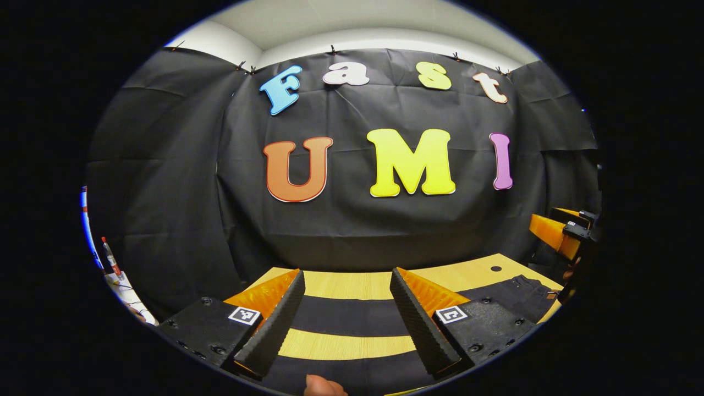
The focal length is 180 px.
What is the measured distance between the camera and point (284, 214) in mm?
712

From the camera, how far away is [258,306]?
0.074 metres

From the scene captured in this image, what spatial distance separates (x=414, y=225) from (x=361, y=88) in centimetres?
74.3

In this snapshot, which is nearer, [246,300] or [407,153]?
[246,300]

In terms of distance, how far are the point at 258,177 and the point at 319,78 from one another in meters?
0.623

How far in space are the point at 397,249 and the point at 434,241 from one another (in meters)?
0.178

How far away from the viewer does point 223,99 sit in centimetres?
59.7

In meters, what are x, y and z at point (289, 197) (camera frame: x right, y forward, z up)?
(-0.266, 0.706, 0.020)

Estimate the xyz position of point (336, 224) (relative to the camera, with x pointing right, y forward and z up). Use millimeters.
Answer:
(-65, 708, -102)

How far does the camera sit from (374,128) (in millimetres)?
664

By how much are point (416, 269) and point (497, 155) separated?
75.7cm

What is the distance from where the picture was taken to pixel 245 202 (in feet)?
2.243

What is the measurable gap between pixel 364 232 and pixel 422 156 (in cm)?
42.7

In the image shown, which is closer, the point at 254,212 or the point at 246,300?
the point at 246,300

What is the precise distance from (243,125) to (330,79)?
0.498 m

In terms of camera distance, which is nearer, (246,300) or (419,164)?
(246,300)

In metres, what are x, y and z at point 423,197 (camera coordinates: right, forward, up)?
(0.294, 0.683, 0.023)

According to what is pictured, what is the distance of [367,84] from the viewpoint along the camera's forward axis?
2.150 feet

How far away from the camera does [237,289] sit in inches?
25.70

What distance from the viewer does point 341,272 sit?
0.743 m

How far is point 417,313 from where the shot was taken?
7.2 cm
